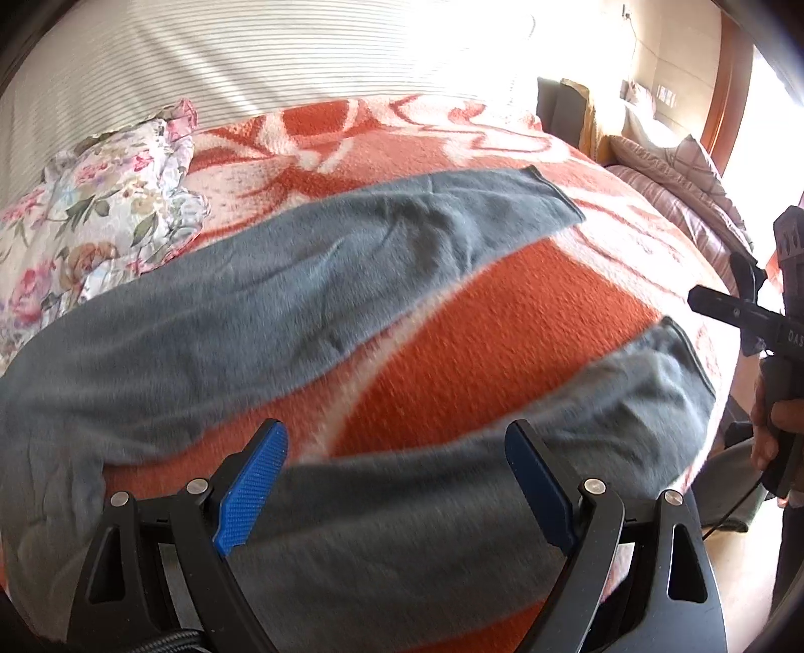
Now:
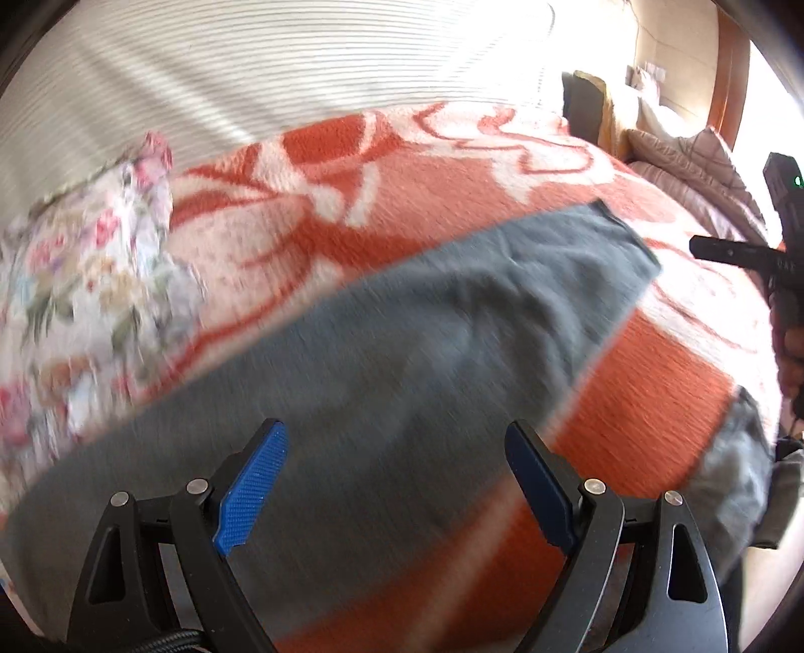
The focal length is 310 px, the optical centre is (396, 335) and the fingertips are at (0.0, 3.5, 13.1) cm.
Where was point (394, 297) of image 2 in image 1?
[337, 209]
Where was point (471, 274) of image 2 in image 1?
[395, 197]
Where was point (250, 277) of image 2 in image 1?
[244, 203]
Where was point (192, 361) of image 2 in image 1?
[191, 248]
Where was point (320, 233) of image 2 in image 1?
[298, 176]
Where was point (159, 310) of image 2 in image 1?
[172, 218]
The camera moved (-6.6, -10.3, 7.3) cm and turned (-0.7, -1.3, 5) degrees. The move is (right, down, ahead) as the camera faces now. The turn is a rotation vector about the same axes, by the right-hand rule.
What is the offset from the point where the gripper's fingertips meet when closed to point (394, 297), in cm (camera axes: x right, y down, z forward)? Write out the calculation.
Same point in image 1: (337, 209)
Lens distortion: too large to triangulate
Depth ≈ 23.5 cm
Right of the camera = (x - centre x) × depth / focal length = (394 - 396) × 23.5 / 310 = -0.2 cm
Down from the camera = (y - centre y) × depth / focal length = (297 - 335) × 23.5 / 310 = -2.9 cm
Offset = (right, down, depth) - fingertips = (-0.2, -2.9, 23.5) - (0.0, 3.5, 13.1) = (-0.2, -6.4, 10.4) cm
If I closed now, would that point be between the fingertips? no
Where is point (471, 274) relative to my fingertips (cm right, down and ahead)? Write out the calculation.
Same point in image 1: (395, 197)
Lens distortion: small
With the camera's turn undone = (395, 197) rotated by (0.7, 1.3, -5) degrees = (390, 193)
Shift in x = 390 - 471 = -81 px
Pixels from centre = 390 - 396 = -6 px
Depth = (focal length × move right - pixels from centre × move ahead) / shift = (310 × (-6.6) - (-6) × 7.3) / (-81) = (-2046 - (-43.8)) / (-81) = -2002.2 / (-81) = 24.7 cm
Right of the camera ≈ 6.2 cm
Down from the camera ≈ -5.1 cm
Offset = (right, down, depth) - fingertips = (6.2, -5.1, 24.7) - (0.0, 3.5, 13.1) = (6.2, -8.6, 11.6) cm
If I closed now, would that point be between the fingertips? no
